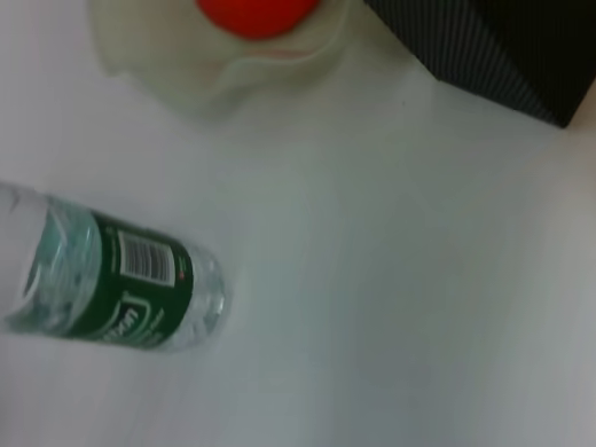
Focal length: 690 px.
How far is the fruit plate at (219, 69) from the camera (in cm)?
36.3
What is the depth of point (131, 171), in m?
0.419
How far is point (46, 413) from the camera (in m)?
0.415
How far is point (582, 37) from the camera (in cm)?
25.8
